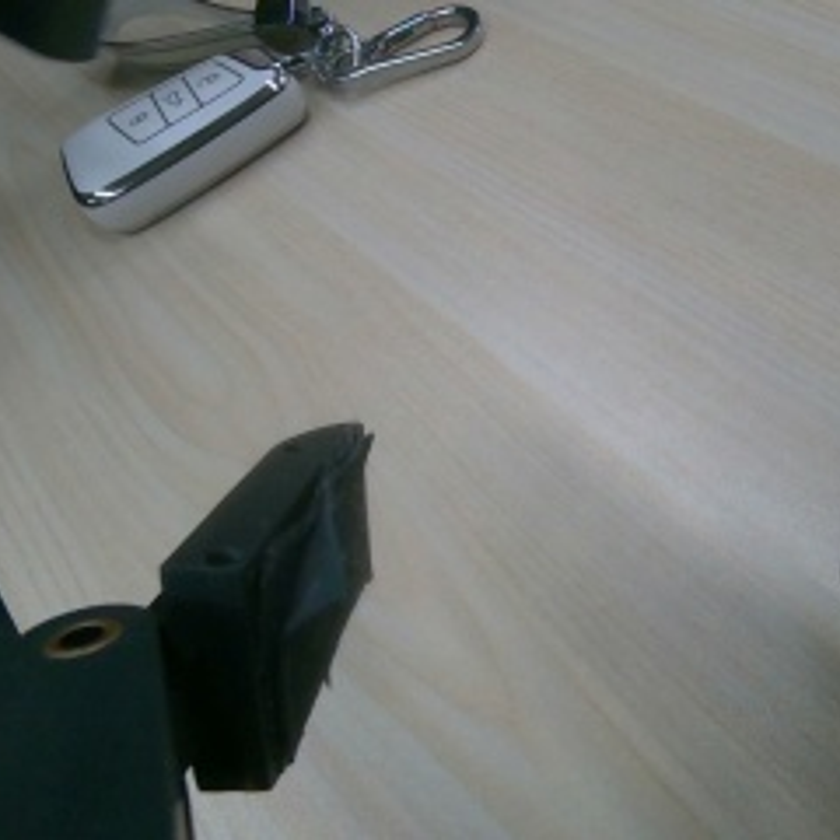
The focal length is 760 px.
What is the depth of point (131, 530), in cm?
16.6
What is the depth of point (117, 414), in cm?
18.2
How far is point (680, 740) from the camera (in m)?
0.123
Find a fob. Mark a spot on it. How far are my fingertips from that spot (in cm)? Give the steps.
Where the fingertips would meet: at (597, 464), depth ≈ 11.2 cm
Fob: at (155, 148), depth ≈ 20.1 cm
Forward = object depth − fingertip depth = 20.1 − 11.2 = 8.9 cm
Right of the fingertips ≈ -11.0 cm
Down from the fingertips ≈ -7.8 cm
Total distance = √(forward² + right² + down²) = √(8.9² + (-11.0)² + (-7.8)²) = 16.2 cm
